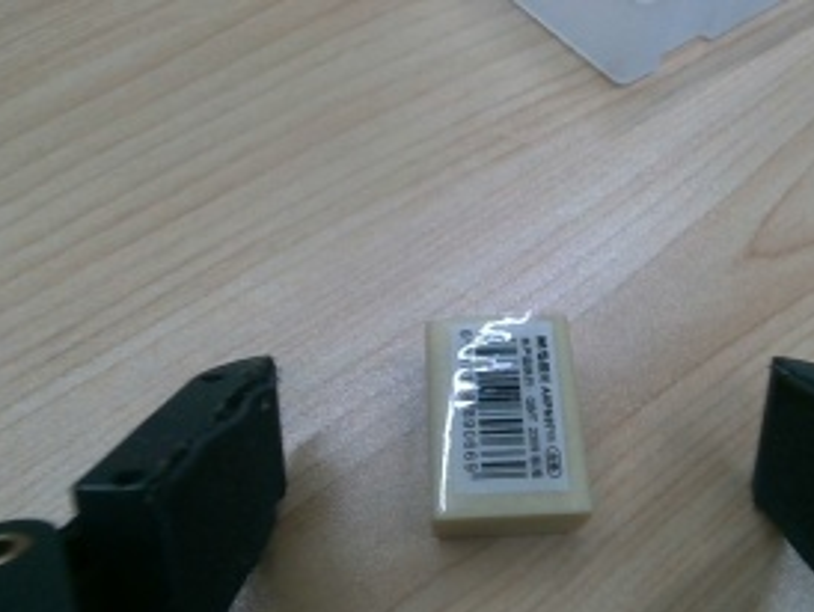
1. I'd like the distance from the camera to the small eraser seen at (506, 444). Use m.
0.09 m
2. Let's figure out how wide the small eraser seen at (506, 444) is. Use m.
0.02 m
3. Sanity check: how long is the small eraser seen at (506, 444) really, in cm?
3 cm
